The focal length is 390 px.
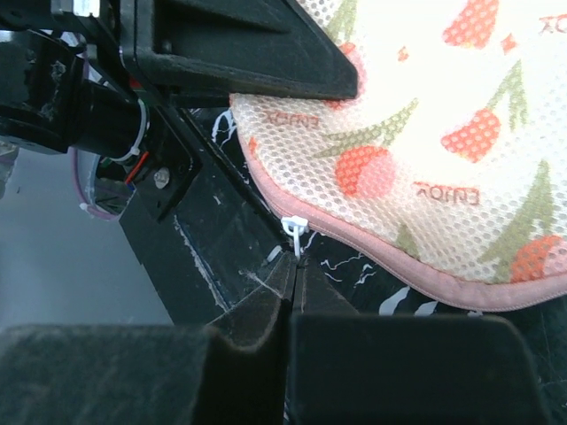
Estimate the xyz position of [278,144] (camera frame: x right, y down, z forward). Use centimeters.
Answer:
(-0.1, -2.5, 14.2)

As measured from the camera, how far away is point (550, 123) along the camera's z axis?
0.397ft

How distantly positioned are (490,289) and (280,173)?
0.257 feet

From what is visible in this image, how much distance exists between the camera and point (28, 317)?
0.493 metres

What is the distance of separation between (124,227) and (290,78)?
296 mm

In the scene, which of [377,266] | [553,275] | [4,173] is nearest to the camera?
[553,275]

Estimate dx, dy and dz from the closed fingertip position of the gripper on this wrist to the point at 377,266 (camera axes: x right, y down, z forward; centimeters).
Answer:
(4.8, 1.2, 6.8)

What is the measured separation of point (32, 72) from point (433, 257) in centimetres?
29.9

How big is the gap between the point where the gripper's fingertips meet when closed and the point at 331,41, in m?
0.088

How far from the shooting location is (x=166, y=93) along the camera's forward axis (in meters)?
0.164

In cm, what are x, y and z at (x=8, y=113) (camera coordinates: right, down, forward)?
(-18.7, -6.7, 27.9)

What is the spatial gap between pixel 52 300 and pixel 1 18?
0.379 m

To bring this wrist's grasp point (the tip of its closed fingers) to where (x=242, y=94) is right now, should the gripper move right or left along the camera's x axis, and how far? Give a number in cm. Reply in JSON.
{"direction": "left", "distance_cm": 2.2}

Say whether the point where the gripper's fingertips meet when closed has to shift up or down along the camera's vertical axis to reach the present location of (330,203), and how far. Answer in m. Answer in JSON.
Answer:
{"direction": "up", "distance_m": 0.022}

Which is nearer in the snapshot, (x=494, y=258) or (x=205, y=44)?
(x=494, y=258)

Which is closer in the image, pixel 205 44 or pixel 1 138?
pixel 205 44

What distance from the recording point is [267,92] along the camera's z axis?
0.494ft

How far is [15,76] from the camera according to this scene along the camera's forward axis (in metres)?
0.279

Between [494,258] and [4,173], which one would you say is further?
[4,173]

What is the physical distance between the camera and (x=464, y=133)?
0.440ft

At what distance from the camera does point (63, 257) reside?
464 mm

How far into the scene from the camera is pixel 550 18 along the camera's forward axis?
0.407 feet

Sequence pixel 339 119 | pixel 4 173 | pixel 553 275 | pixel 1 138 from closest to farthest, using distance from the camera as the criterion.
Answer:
pixel 553 275 < pixel 339 119 < pixel 1 138 < pixel 4 173

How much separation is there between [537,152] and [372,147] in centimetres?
5.6

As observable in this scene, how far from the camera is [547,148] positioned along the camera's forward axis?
0.120m

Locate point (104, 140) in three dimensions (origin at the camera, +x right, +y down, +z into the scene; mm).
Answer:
(-156, -63, 350)

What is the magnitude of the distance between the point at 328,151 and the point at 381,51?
0.049 m
